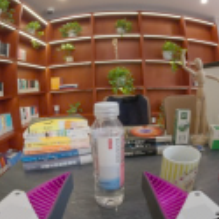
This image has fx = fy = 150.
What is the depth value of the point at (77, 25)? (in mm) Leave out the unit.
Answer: 2289
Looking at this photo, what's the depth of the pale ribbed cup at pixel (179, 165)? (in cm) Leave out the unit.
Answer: 22.5
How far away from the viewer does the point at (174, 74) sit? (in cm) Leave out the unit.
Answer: 238.3
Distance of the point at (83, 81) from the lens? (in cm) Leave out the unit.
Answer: 260.9
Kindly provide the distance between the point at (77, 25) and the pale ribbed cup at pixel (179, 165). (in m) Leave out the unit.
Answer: 2.649
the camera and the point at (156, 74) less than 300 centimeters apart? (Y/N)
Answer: Y
